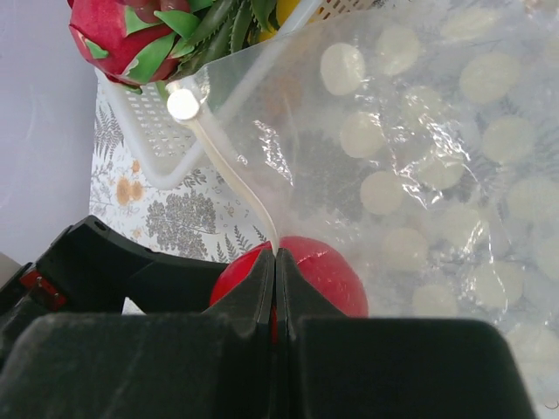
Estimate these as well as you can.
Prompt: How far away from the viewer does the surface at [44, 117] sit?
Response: 59.2 centimetres.

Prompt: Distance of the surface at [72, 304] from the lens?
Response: 15.8 centimetres.

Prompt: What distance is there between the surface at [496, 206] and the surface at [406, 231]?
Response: 6.7 centimetres.

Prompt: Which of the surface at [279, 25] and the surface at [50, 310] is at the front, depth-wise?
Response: The surface at [50, 310].

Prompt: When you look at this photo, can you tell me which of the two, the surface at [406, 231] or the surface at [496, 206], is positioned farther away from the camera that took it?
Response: The surface at [406, 231].

